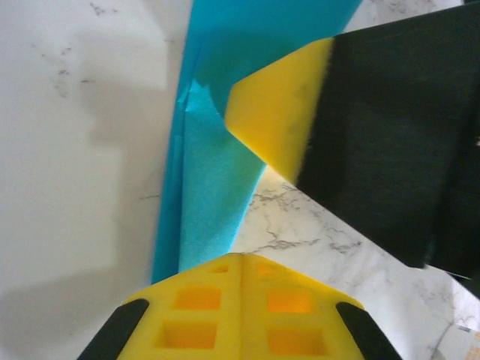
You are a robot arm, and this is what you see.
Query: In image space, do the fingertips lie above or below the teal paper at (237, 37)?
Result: Below
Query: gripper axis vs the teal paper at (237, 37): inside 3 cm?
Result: No
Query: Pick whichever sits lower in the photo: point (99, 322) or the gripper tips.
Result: Point (99, 322)
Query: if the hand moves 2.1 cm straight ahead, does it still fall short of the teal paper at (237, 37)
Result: Yes
